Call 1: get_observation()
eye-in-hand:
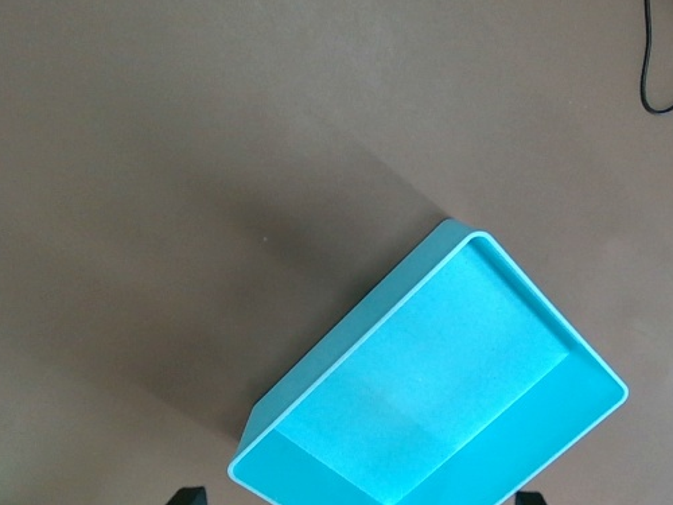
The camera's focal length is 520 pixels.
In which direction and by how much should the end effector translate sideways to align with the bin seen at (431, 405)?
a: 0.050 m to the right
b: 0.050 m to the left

a

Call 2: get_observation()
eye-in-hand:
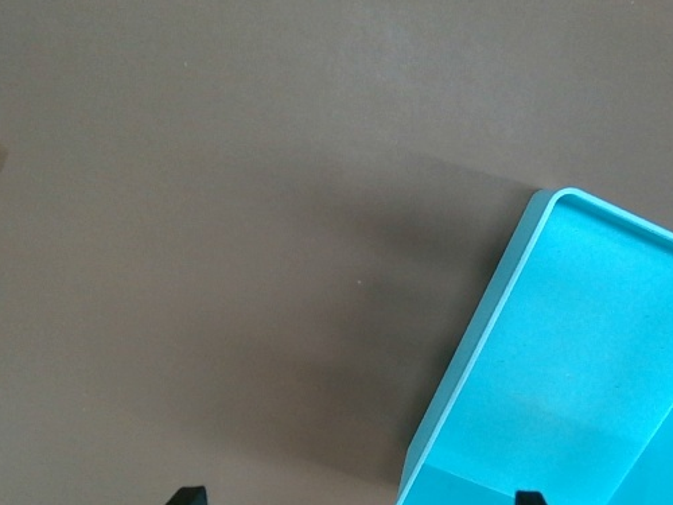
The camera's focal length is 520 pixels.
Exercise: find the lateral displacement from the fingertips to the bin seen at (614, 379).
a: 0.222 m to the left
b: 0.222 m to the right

b

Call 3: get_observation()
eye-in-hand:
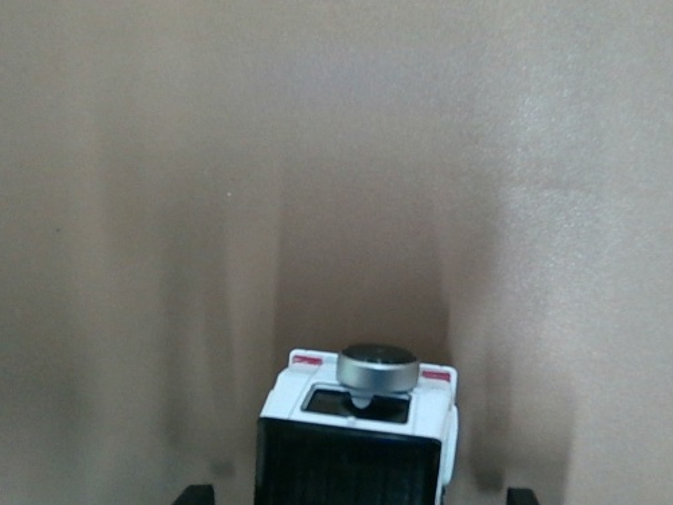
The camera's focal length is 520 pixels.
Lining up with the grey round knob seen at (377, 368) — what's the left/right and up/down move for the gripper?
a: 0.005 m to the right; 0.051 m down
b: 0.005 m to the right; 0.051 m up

b

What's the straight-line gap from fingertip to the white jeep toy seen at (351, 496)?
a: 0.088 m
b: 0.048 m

b

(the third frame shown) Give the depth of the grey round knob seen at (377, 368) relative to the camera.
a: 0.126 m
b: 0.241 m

a

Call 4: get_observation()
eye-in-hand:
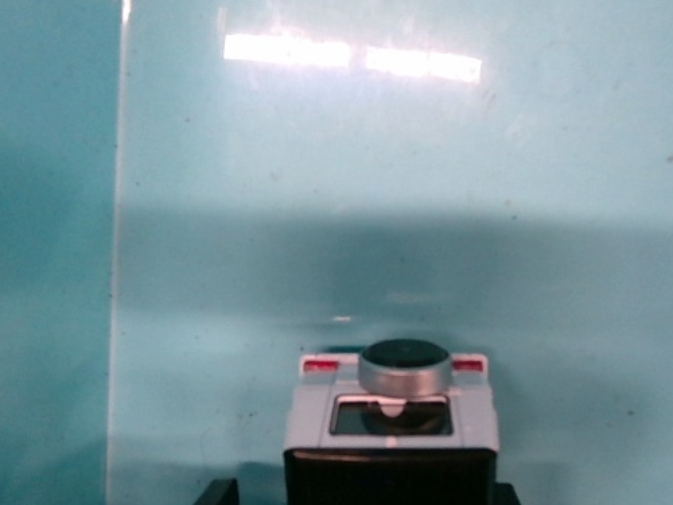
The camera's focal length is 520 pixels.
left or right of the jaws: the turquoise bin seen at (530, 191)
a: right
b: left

a

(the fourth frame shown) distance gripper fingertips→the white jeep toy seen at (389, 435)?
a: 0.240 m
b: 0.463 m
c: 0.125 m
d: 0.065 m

d

